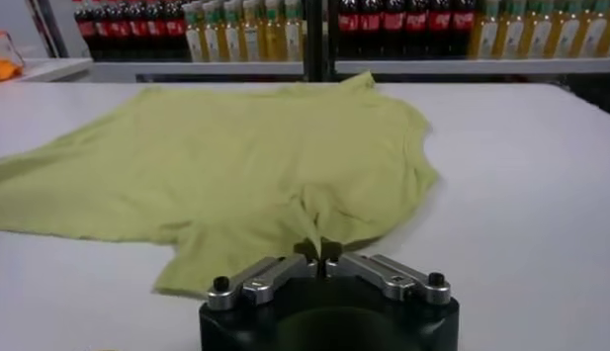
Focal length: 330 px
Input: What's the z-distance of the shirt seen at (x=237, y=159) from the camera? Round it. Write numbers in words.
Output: Forty centimetres.
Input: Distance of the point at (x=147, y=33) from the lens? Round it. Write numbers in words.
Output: One hundred twenty centimetres.
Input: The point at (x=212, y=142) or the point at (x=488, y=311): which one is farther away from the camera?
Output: The point at (x=212, y=142).
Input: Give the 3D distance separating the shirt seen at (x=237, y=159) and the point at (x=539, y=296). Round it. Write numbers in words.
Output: Thirty-two centimetres.
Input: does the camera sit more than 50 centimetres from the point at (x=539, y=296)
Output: No.
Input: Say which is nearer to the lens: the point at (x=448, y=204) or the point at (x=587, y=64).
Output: The point at (x=448, y=204).
